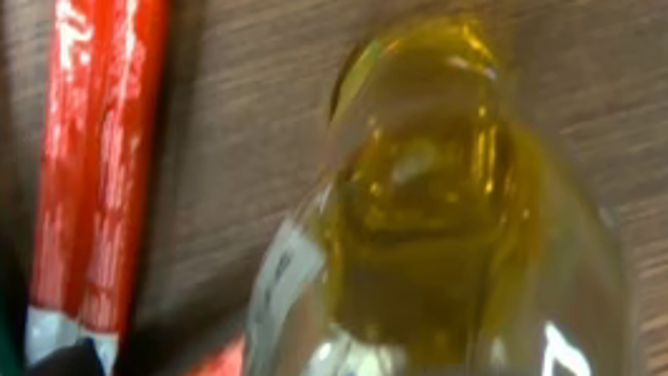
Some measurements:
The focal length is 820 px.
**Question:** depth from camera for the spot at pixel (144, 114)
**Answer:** 20.0 centimetres

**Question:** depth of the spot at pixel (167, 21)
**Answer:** 19.7 centimetres

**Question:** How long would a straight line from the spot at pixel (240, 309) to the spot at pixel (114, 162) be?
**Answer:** 5.2 centimetres

